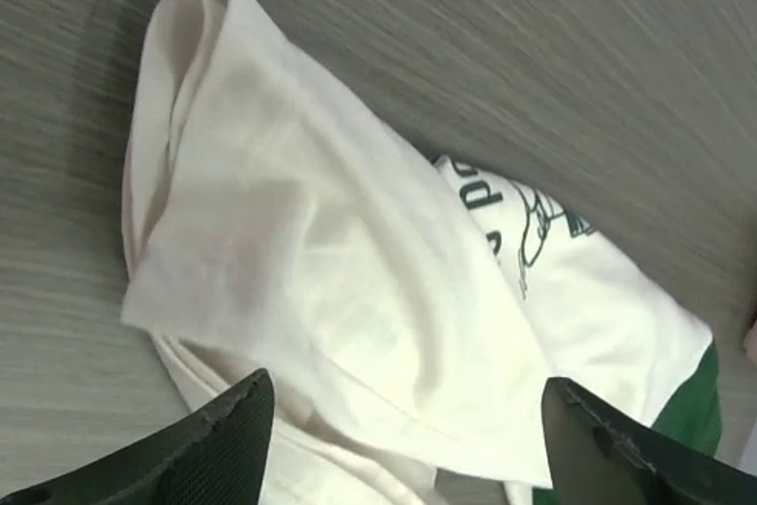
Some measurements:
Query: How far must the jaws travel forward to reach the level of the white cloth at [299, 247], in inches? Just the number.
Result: 2.7
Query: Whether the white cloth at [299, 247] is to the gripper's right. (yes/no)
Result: No
